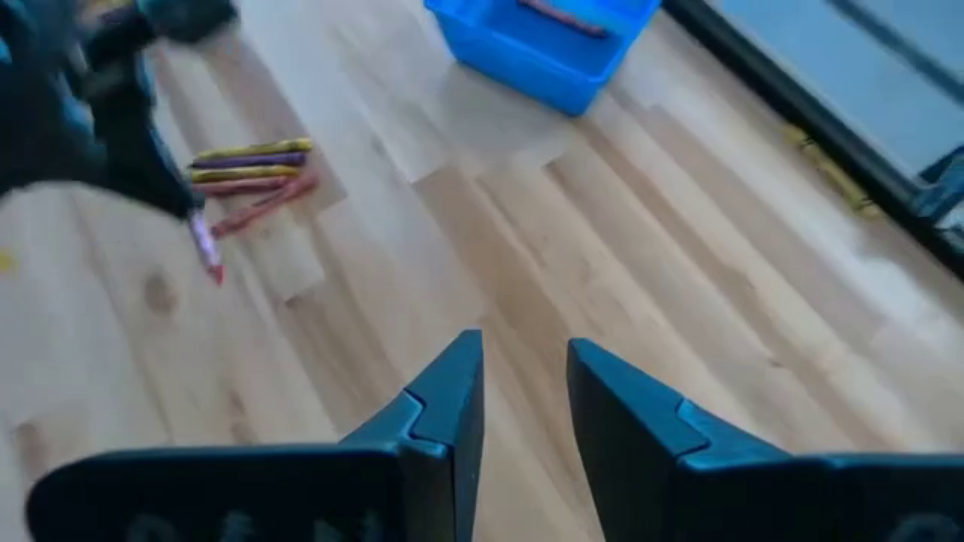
> 0.13 m forward along the gripper axis — would that still leave it short of the blue basket at (x=490, y=38)?
yes
> How far is the yellow crayon at (x=292, y=145) laterally from where the fingertips are? Answer in a sentence.
Centering the tool tip on the yellow crayon at (x=292, y=145) calls for a sideways translation of 0.169 m left.
> left/right + up/down from the tool axis to the blue basket at (x=490, y=38)
Answer in a sentence.
The lateral and vertical move bringing the gripper in line with the blue basket at (x=490, y=38) is 0.012 m left and 0.090 m up.
> how far forward must the claw go to be level with the yellow crayon at (x=292, y=145)
Answer in a sentence.
The gripper's remaining advance to be level with the yellow crayon at (x=292, y=145) is 0.303 m.
> Give the up/down error between the gripper's forward axis and the yellow crayon at (x=292, y=145), measured in the wrist camera view. Answer in a sentence.
Relative to where the jaws point in the wrist view, the yellow crayon at (x=292, y=145) is 0.013 m up.
